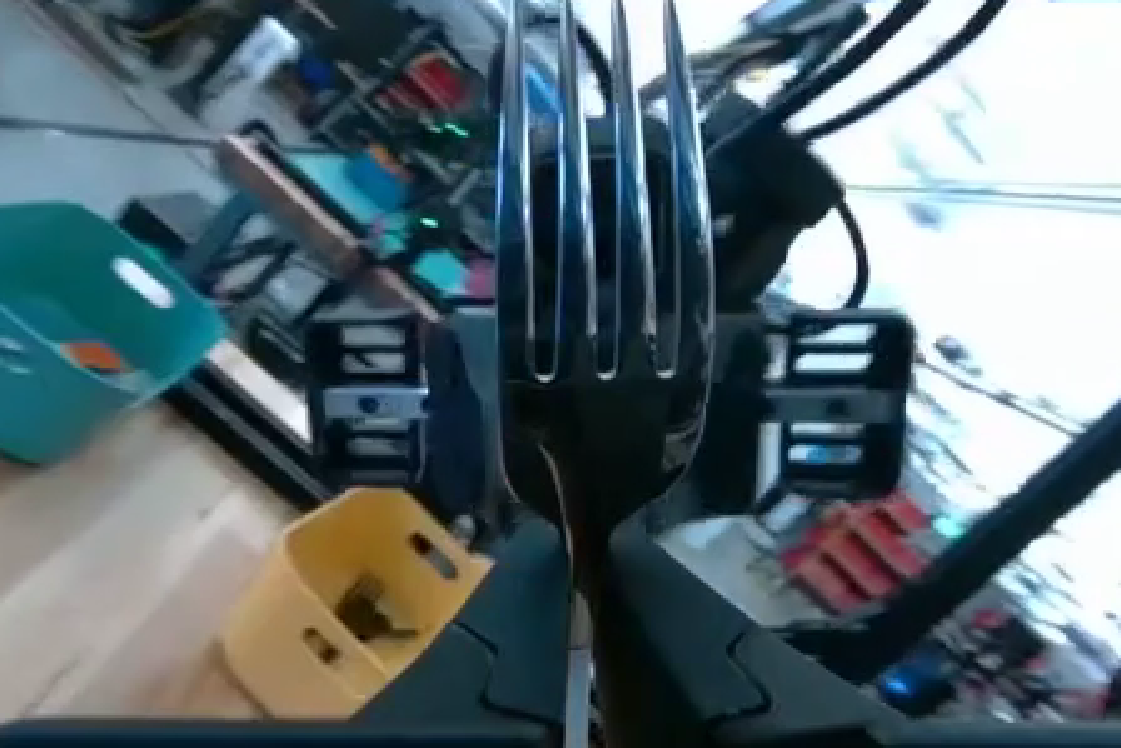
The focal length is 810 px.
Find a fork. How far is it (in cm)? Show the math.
Pixel: (601, 351)
Edges: (501, 427), (699, 427)
Apparent size = 699 − 501 = 198 px
True size ≈ 2.2 cm
Depth = focal length × true size / apparent size = 810 × 2.2 / 198 = 9.0 cm
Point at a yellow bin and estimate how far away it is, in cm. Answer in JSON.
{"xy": [369, 579], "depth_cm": 61.7}
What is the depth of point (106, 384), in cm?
43.9
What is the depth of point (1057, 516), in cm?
64.5
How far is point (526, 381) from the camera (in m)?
0.09
